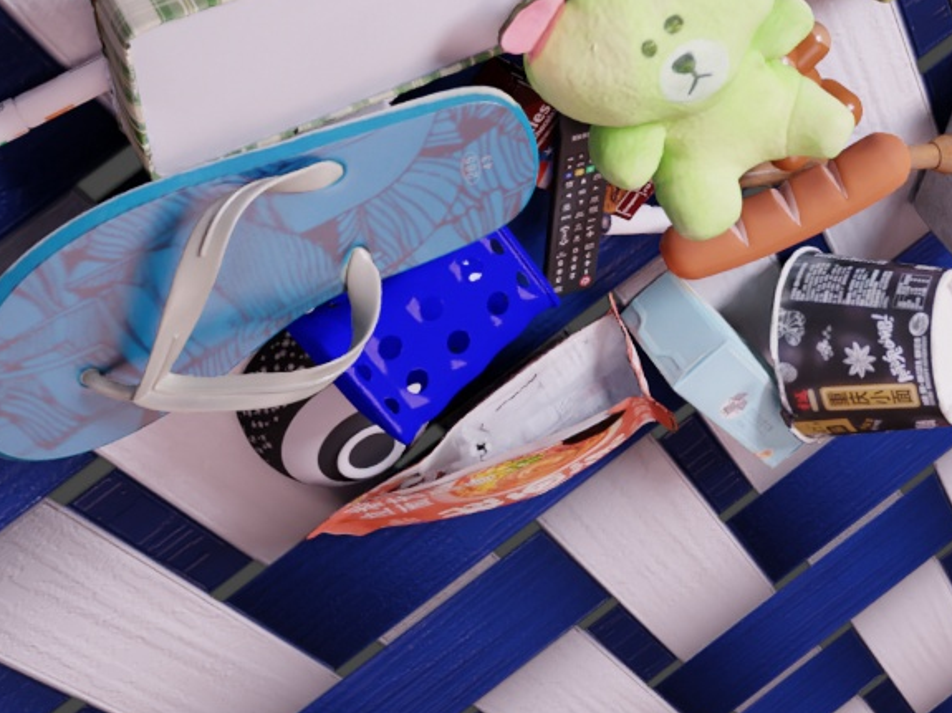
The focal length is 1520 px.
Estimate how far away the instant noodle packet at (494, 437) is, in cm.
94.0
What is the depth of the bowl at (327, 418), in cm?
89.2
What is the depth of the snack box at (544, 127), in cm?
87.0
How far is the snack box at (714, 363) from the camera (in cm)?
105.2
